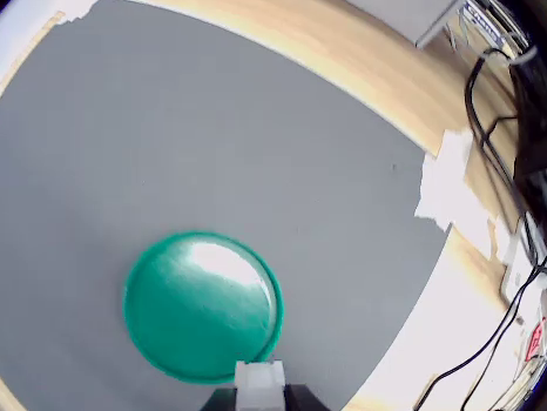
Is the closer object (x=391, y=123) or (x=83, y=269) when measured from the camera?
(x=83, y=269)

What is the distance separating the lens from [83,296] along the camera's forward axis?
6.21 inches

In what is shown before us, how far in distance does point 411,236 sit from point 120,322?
177 mm

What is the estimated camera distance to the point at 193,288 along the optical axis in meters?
0.16

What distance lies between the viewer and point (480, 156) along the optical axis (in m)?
0.20

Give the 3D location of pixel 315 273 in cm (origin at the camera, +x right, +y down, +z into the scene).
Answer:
(2.2, 3.6, 17.4)

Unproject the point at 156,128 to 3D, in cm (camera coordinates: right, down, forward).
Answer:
(-6.7, -4.5, 17.8)

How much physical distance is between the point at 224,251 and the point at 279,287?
34 millimetres

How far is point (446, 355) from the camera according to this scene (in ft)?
0.57

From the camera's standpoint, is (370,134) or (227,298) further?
(370,134)

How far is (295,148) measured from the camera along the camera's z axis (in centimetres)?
18.4

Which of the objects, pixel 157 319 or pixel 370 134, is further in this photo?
pixel 370 134

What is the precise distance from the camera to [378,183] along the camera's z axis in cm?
18.6

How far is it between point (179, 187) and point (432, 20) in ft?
0.71

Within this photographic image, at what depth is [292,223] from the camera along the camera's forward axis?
0.581 ft

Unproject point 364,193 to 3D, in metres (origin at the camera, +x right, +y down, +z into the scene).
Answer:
(0.052, -0.007, 0.184)

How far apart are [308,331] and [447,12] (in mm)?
238

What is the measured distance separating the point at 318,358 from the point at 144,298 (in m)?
0.10

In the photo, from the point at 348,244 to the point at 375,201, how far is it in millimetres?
30

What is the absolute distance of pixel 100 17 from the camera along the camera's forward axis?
0.621ft

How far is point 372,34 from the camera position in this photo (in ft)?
0.68
